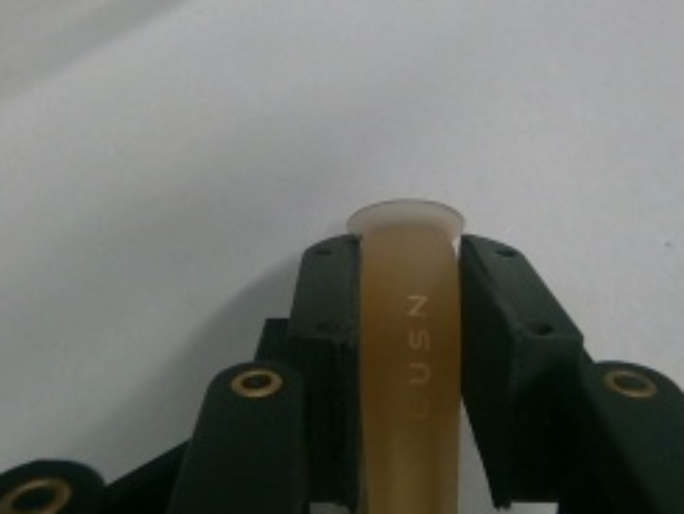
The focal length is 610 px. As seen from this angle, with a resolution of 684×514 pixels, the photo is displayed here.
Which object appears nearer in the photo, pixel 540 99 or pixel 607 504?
pixel 607 504

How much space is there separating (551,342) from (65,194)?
0.095 m

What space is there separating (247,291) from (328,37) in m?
0.064

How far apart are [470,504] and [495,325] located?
30mm

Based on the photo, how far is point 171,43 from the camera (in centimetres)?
13.5

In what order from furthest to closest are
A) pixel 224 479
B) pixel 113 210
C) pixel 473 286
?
pixel 113 210 > pixel 473 286 > pixel 224 479

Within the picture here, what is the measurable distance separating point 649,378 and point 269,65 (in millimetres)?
101

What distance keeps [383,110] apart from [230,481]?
0.314ft

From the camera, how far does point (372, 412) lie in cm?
8.2

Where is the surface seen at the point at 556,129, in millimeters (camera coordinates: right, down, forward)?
(48, -28, 134)

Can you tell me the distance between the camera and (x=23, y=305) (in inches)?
4.33

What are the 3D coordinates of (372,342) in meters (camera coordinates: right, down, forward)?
(0.004, 0.012, 0.084)

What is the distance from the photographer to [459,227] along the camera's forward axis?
10.8cm

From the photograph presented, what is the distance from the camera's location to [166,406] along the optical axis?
0.339 feet

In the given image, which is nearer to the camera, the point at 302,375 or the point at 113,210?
the point at 302,375

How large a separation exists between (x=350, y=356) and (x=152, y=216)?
0.062m

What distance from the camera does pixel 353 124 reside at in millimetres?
131

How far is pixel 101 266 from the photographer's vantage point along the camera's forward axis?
114 mm

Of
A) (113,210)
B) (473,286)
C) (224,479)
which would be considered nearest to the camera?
(224,479)

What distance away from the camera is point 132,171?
12.2 centimetres

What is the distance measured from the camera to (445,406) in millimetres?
83

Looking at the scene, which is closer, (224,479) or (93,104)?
(224,479)

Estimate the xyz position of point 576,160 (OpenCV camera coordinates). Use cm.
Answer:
(5.1, -2.1, 13.1)
